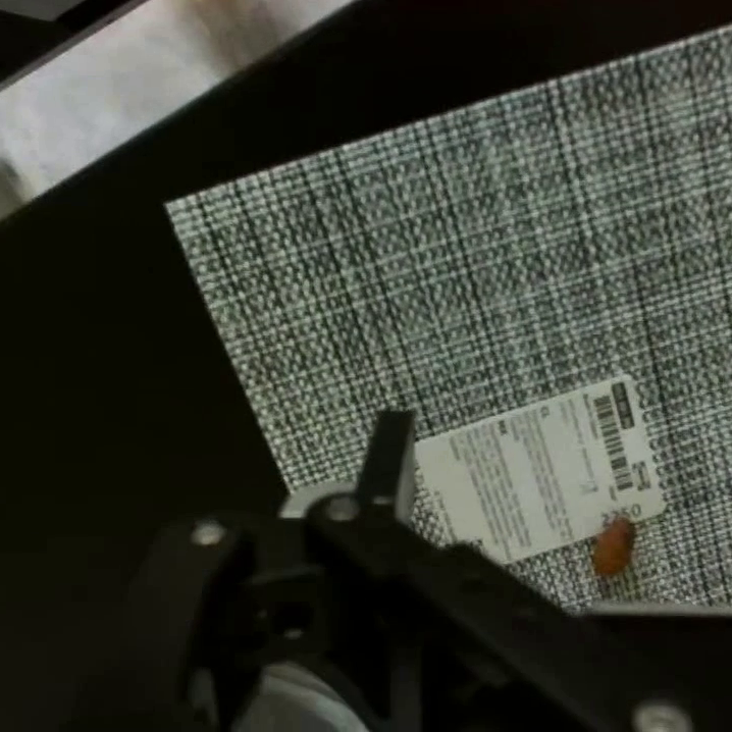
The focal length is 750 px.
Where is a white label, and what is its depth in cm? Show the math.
Position in the image: (537, 473)
Endpoints: (433, 511), (648, 443)
Size in pixels = sqrt((648 - 433)**2 + (511 - 443)**2) = 225 px
Real size ~ 6.2 cm
Depth = focal length * real size / size in pixels = 750 * 6.2 / 225 = 20.7 cm
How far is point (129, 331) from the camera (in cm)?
18.0
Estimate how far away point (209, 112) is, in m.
0.165
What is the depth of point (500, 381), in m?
0.195
